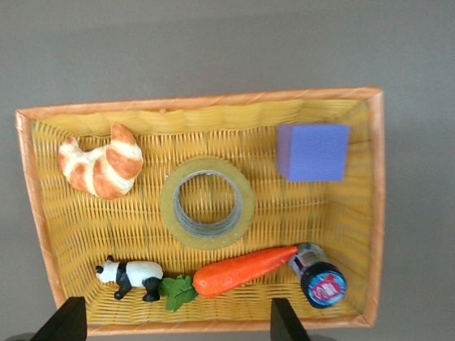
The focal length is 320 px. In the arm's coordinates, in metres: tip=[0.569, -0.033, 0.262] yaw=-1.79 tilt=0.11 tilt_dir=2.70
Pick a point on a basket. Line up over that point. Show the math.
Basket: at (338, 215)
Spot straight below the gripper: (194, 207)
Offset right in the picture ≈ 0.185 m
Offset up in the picture ≈ -0.009 m
Picture right, in the arm's axes = (cos(yaw), sin(yaw)) = (cos(-1.79), sin(-1.79)) = (-0.217, -0.976)
Picture up, in the arm's axes = (-sin(yaw), cos(yaw)) = (0.976, -0.217)
Move = offset right × picture right + offset up × picture up = 0.185 × (-0.217, -0.976) + (-0.009) × (0.976, -0.217) = (-0.049, -0.179) m
New position = tip + move = (0.569, -0.033) + (-0.049, -0.179) = (0.520, -0.212) m
Length of the move = √((-0.049)² + (-0.179)²) = 0.186 m
Lined up to begin with (within 0.02 m)? 0.186 ≥ 0.02, so no
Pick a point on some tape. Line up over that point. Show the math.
Tape: at (199, 235)
Spot straight below the gripper: (194, 207)
Offset right in the picture ≈ 0.007 m
Offset up in the picture ≈ -0.024 m
Picture right, in the arm's axes = (cos(yaw), sin(yaw)) = (cos(-1.79), sin(-1.79)) = (-0.217, -0.976)
Picture up, in the arm's axes = (-sin(yaw), cos(yaw)) = (0.976, -0.217)
Move = offset right × picture right + offset up × picture up = 0.007 × (-0.217, -0.976) + (-0.024) × (0.976, -0.217) = (-0.025, -0.002) m
New position = tip + move = (0.569, -0.033) + (-0.025, -0.002) = (0.544, -0.035) m
Length of the move = √((-0.025)² + (-0.002)²) = 0.025 m
Lined up to begin with (within 0.02 m)? 0.025 ≥ 0.02, so no
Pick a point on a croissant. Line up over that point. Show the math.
Croissant: at (104, 172)
Spot straight below the gripper: (194, 207)
Offset right in the picture ≈ -0.100 m
Offset up in the picture ≈ 0.055 m
Picture right, in the arm's axes = (cos(yaw), sin(yaw)) = (cos(-1.79), sin(-1.79)) = (-0.217, -0.976)
Picture up, in the arm's axes = (-sin(yaw), cos(yaw)) = (0.976, -0.217)
Move = offset right × picture right + offset up × picture up = -0.100 × (-0.217, -0.976) + 0.055 × (0.976, -0.217) = (0.075, 0.086) m
New position = tip + move = (0.569, -0.033) + (0.075, 0.086) = (0.644, 0.053) m
Length of the move = √(0.075² + 0.086²) = 0.114 m
Lined up to begin with (within 0.02 m)? 0.114 ≥ 0.02, so no
